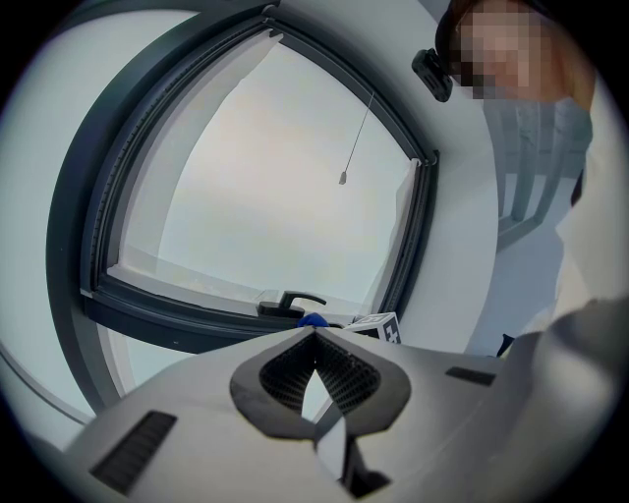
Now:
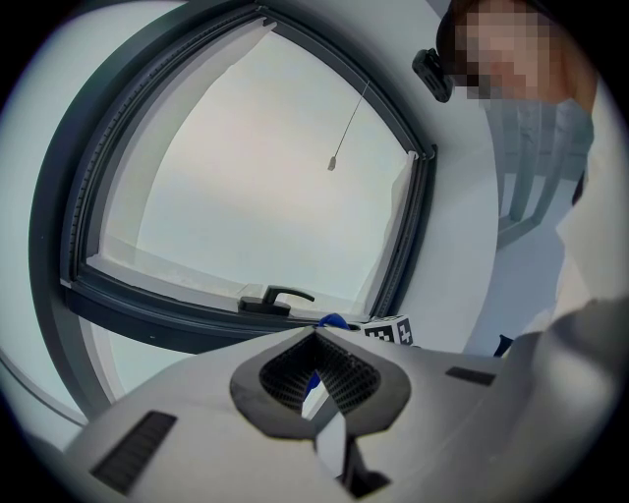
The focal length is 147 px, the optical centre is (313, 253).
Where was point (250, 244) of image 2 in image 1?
[267, 252]
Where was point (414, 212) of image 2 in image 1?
[417, 218]
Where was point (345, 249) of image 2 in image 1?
[353, 255]
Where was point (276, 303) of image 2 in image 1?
[292, 307]
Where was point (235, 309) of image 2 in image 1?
[254, 314]
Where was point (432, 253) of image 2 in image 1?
[435, 258]
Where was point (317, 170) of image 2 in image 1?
[327, 181]
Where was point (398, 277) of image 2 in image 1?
[403, 281]
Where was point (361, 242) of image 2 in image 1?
[368, 248]
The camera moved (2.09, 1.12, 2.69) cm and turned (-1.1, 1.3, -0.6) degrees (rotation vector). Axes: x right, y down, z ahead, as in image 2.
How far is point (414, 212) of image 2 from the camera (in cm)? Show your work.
Same point in image 1: (417, 218)
Lens distortion: too large to triangulate
Depth by eye ≈ 48.3 cm
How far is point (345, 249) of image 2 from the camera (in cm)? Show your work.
Same point in image 1: (353, 255)
Lens distortion: small
Corrected for the turn = (353, 255) rotated by (1.1, -1.3, 0.6) degrees = (349, 253)
Disparity in x = 349 - 345 = 4 px, too small to triangulate
Depth by eye ≈ 42.3 cm
